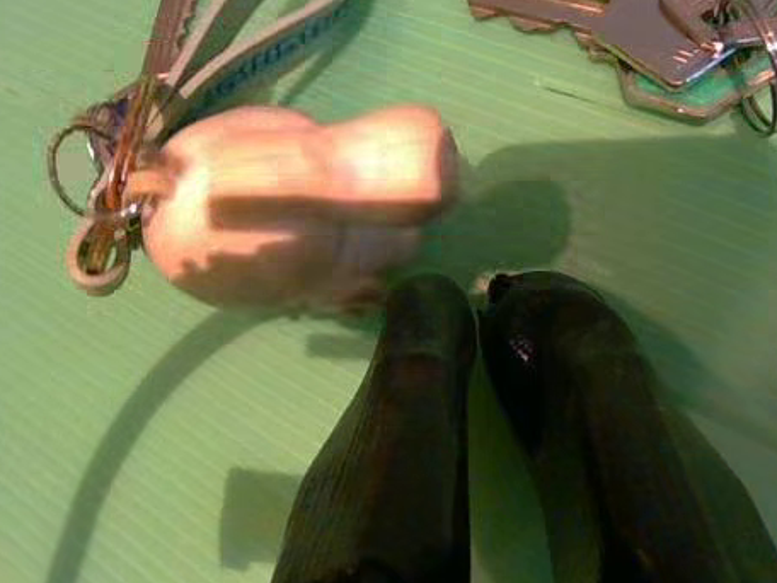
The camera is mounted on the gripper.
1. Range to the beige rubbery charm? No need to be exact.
Maybe 92 millimeters.
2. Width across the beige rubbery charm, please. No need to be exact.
39 millimeters wide.
